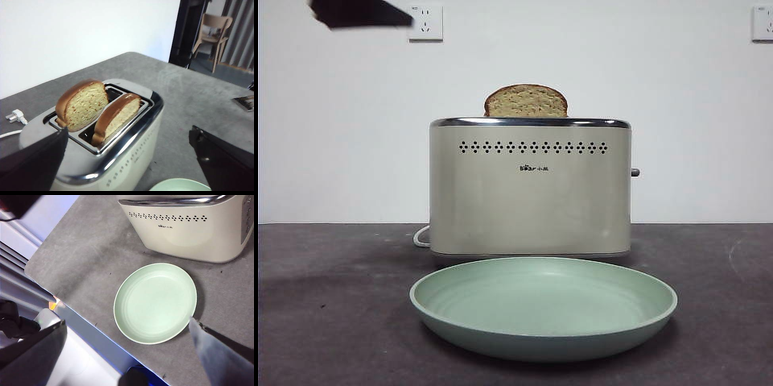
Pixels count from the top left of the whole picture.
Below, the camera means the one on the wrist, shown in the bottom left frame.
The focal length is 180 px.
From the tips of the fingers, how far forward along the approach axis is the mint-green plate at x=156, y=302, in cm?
26
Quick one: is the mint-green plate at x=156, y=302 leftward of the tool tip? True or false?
False
